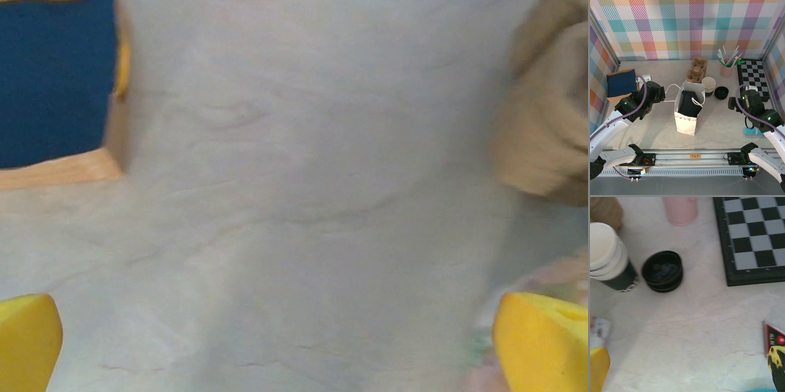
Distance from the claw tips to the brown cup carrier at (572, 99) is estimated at 29.8 centimeters.
